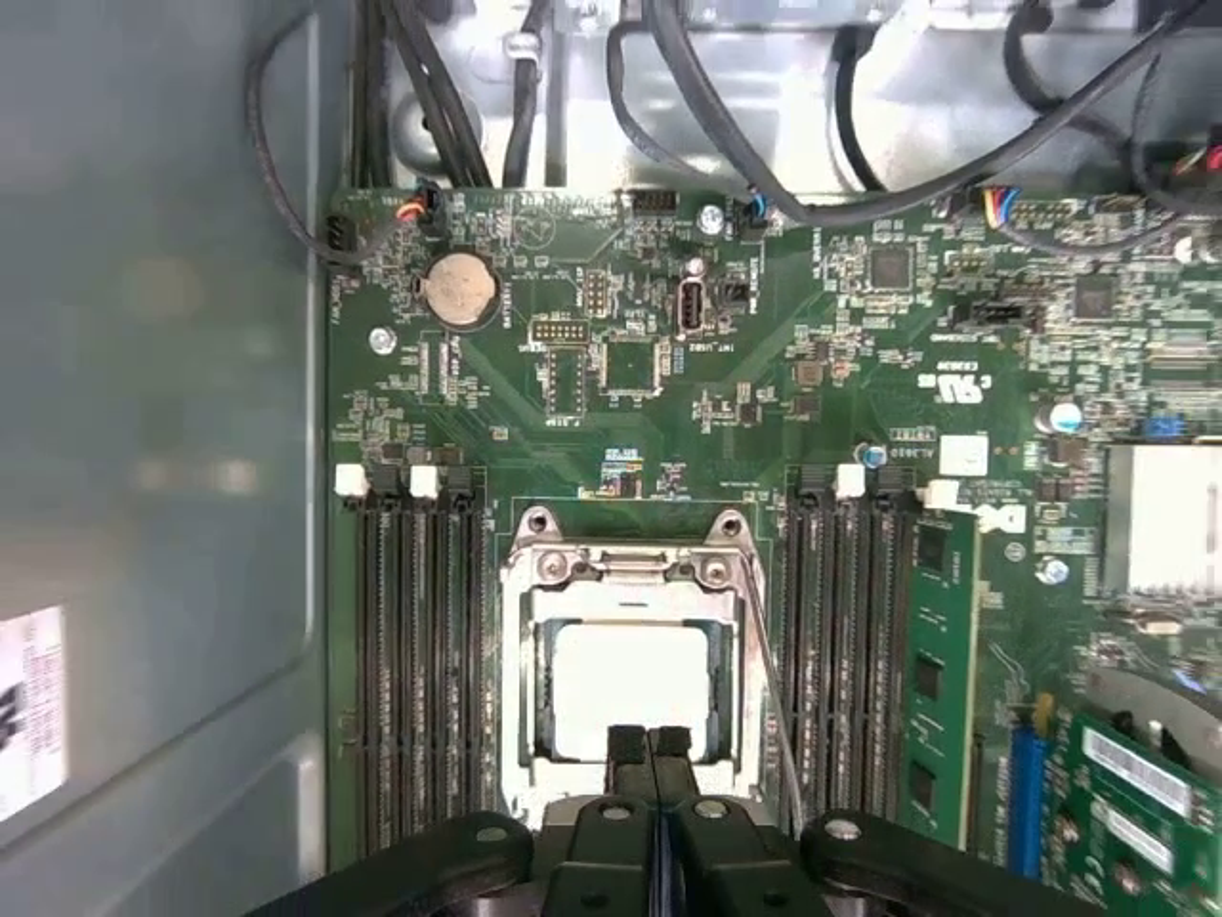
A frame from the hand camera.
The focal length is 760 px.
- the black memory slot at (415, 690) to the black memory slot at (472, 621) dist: 27 millimetres
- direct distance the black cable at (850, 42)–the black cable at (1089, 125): 70 millimetres
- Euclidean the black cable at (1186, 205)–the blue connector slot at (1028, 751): 156 millimetres
